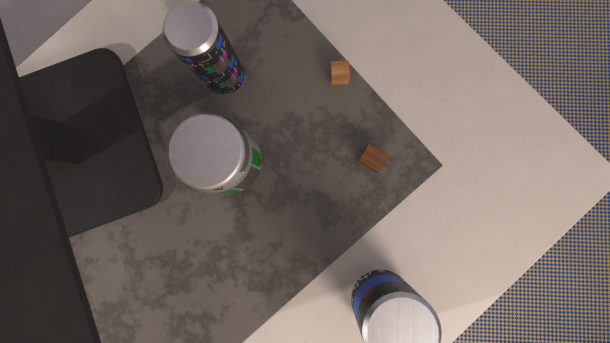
**Not the pixel distance, the real one: how far is the block at 373,158 from the jar at 214,154, in centimetres? Round it.**
19 cm

**What is the depth value of the point at 58,109, in centimetres? Round it.**
45 cm

**What's the z-distance of the block at 373,158 from the camera, in centimetres? Round it.**
42 cm

**Which is more close to camera, the jar at 214,154 or the point at 100,84?**
the jar at 214,154

